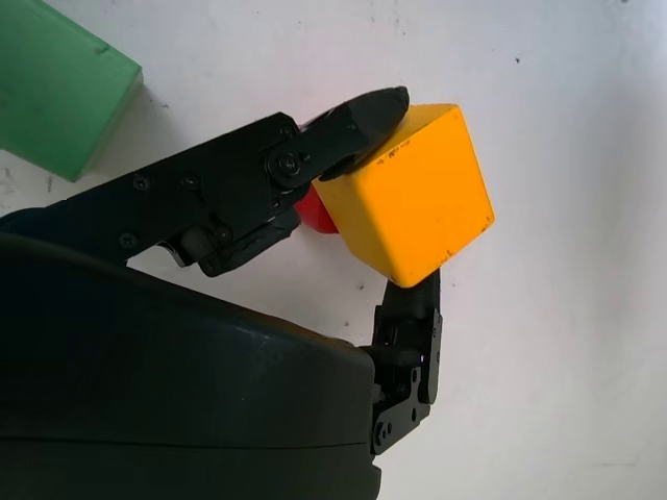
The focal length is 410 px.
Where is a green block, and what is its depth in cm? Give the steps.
Location: (57, 88)
Edge pixels: (8, 151), (80, 26)
Size in pixels = sqrt((80 - 8)^2 + (151 - 26)^2) = 144 px
Real size ≈ 4.7 cm
Depth = focal length * real size / size in pixels = 410 * 4.7 / 144 = 13.4 cm
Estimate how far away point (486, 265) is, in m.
0.306
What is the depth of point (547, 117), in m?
0.277
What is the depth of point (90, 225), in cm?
6.8
